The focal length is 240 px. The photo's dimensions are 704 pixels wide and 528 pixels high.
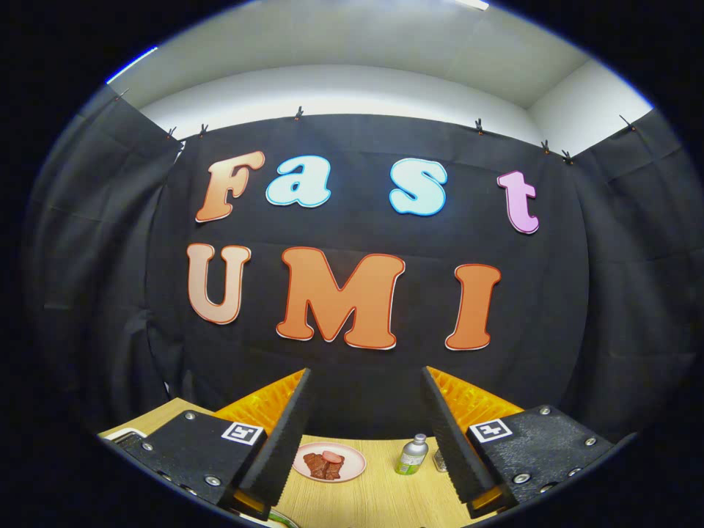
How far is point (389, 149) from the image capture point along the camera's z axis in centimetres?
80.5

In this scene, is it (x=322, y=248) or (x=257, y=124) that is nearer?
(x=322, y=248)

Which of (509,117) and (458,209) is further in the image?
(509,117)

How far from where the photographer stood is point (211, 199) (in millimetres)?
837

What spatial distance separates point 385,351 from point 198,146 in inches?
54.69

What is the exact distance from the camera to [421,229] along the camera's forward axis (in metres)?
0.726

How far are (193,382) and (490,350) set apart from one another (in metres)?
1.169

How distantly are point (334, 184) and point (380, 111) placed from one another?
1.971 feet

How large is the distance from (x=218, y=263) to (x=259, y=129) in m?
0.731

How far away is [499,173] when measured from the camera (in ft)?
2.484

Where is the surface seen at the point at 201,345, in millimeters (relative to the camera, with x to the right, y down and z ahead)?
(-585, 348, 741)

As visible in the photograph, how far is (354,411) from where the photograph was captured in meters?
0.619

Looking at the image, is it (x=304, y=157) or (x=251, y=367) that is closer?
(x=251, y=367)

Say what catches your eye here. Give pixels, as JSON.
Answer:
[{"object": "small bottle", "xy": [411, 455]}, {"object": "wooden worktop", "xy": [369, 499]}, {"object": "pink plate", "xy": [330, 460]}]

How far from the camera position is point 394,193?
0.759 metres

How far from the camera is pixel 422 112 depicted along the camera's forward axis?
3.117 ft

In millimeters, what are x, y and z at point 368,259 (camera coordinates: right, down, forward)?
(48, -16, 710)

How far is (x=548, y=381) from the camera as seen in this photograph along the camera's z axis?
22.27 inches
